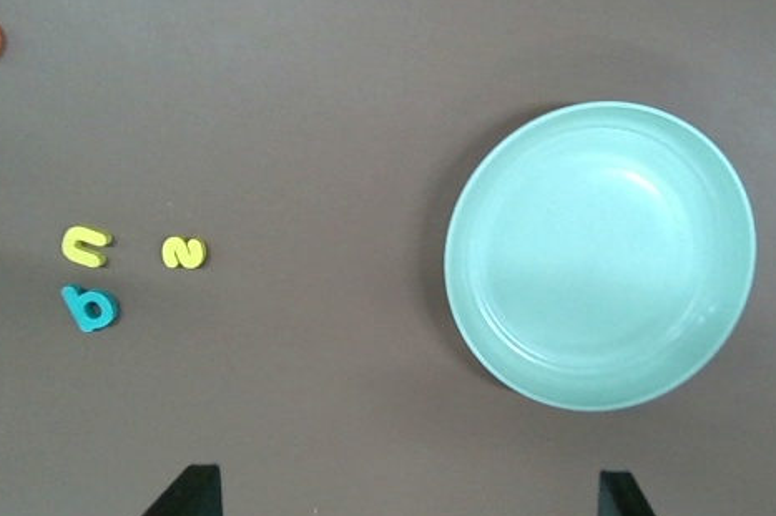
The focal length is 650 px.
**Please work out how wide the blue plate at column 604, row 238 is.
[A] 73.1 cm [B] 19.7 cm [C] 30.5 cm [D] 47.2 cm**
B

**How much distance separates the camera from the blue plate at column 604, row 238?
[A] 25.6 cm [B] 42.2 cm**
B

